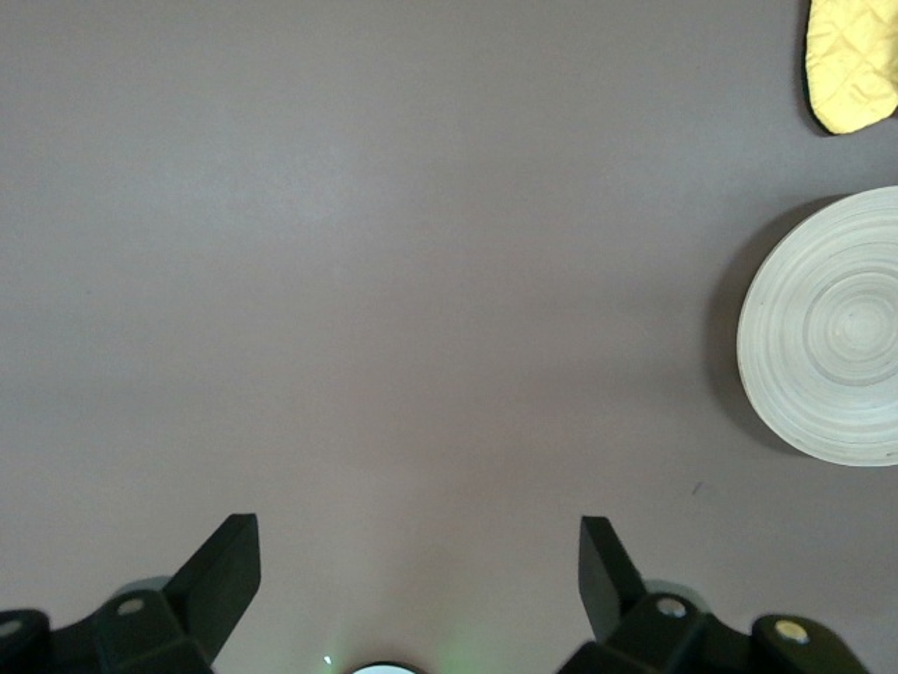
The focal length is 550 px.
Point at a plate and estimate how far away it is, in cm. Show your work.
Location: (818, 322)
Endpoints: (817, 212), (817, 457)
Apparent size = 457 - 212 = 245 px
Physical size ~ 27.0 cm
Distance = focal length * physical size / apparent size = 550 * 27.0 / 245 = 60.6 cm
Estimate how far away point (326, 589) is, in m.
0.690
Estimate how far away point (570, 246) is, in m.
0.600
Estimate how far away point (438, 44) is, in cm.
56.3
